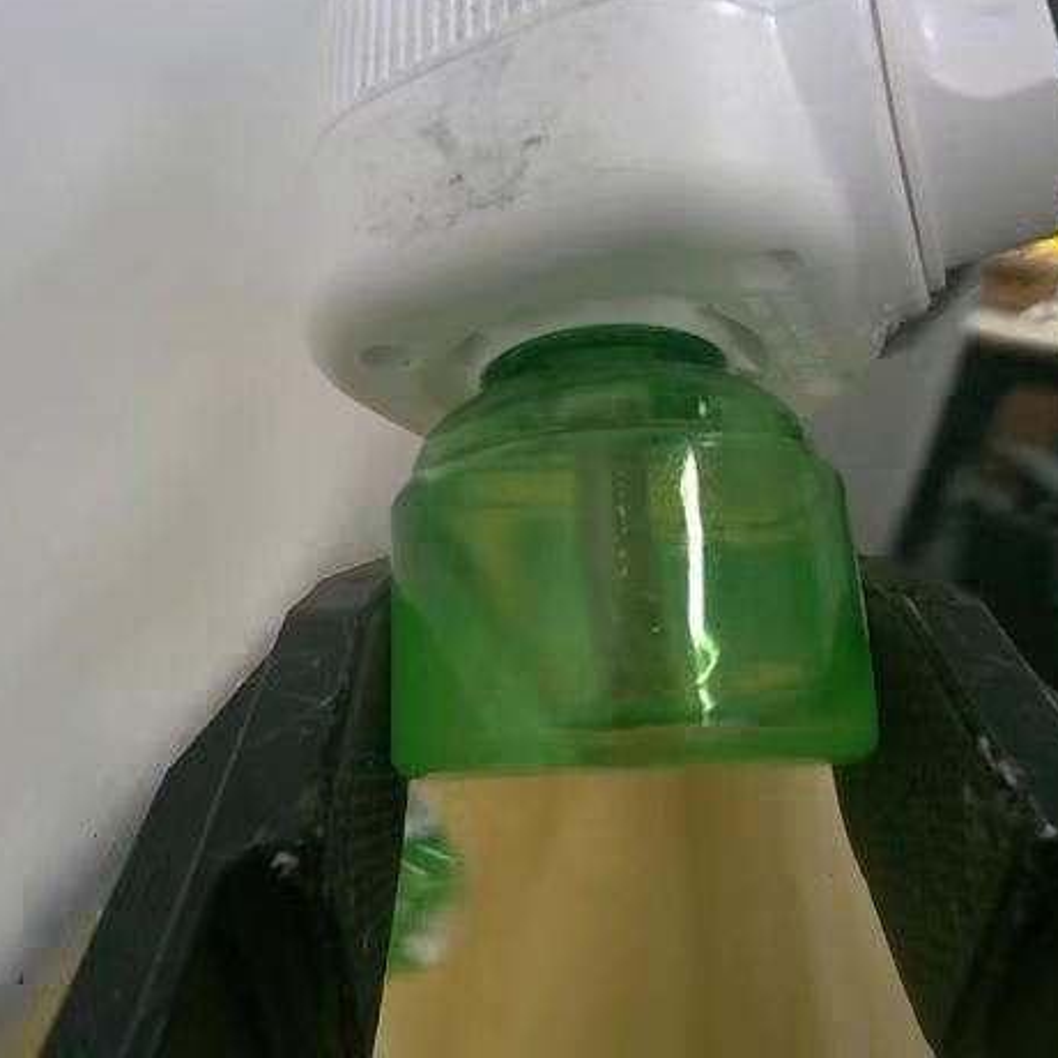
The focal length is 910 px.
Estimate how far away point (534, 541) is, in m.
0.07
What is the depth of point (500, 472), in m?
0.07
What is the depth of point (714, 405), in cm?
7.1
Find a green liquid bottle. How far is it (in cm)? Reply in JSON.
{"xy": [631, 578], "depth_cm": 6.6}
